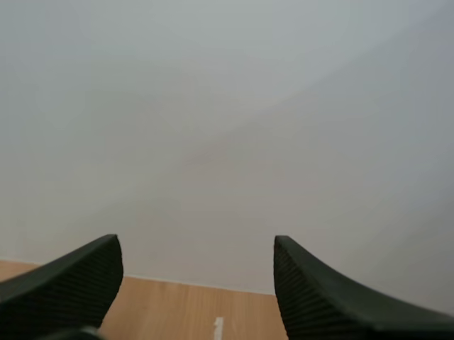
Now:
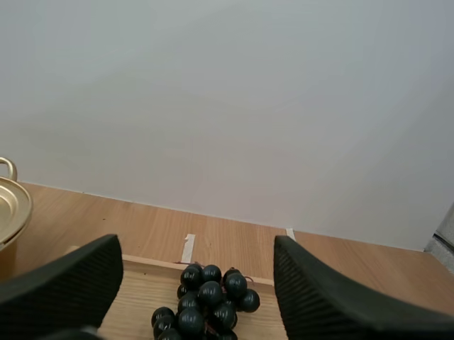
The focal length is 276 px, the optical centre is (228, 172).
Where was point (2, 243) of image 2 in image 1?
out of view
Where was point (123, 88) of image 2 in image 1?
[150, 200]
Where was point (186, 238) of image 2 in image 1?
[215, 323]
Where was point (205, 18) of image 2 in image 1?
[215, 144]
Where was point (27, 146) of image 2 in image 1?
[77, 243]
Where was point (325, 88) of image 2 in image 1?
[338, 191]
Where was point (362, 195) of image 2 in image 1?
[384, 273]
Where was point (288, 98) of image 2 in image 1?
[301, 201]
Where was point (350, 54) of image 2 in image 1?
[360, 162]
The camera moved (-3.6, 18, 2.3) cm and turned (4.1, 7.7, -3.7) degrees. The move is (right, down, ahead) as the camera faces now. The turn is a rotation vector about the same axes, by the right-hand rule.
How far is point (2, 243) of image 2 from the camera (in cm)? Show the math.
Match in image 1: out of view, so can't triangulate
Depth ≈ 22.8 cm
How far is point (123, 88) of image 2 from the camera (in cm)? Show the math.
Match in image 1: (150, 200)
Lens distortion: small
Corrected for the turn = (150, 200) rotated by (-4.1, -7.7, 3.7) degrees = (105, 215)
Shift in y = 215 − 88 = 127 px
Pixels from centre = 215 − 172 = 43 px
Depth = (focal length × move down − pixels from centre × move ahead) / shift = (276 × 18 − 43 × 2.3) / 127 = (4968 − 98.9) / 127 = 4869.1 / 127 = 38.3 cm
